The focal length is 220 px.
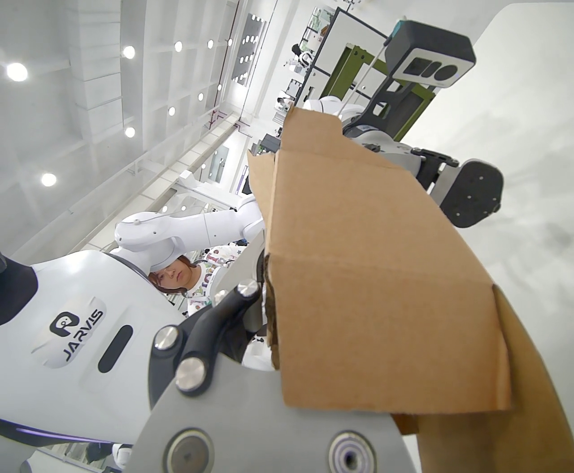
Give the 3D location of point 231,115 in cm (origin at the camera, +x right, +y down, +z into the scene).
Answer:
(-151.7, -336.7, 647.1)

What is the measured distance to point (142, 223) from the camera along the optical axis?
47.7cm

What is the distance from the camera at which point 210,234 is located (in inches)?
20.73

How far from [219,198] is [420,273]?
5724 millimetres

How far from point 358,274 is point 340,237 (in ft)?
0.048

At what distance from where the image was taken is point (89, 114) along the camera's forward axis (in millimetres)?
3653

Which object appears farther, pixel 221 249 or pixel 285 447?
pixel 221 249

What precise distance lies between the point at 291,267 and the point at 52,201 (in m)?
5.518

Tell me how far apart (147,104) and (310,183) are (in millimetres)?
5893

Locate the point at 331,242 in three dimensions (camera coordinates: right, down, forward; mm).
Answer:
(17, 6, 71)

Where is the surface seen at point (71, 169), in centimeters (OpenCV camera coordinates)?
(-391.5, -104.1, 374.6)

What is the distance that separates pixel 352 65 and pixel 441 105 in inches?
15.48

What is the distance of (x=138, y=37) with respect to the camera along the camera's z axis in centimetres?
363.9

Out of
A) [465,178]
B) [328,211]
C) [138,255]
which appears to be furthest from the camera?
[138,255]

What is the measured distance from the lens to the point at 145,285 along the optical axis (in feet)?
1.294

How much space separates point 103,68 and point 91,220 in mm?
2918

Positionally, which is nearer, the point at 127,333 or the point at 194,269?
the point at 127,333

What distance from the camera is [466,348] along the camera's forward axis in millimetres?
56

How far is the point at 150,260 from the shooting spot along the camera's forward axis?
18.96 inches

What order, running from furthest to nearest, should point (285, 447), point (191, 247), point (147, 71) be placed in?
point (147, 71) > point (191, 247) > point (285, 447)

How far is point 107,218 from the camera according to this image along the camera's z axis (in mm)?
4446

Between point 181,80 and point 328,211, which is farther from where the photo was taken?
point 181,80

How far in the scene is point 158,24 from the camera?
3807mm
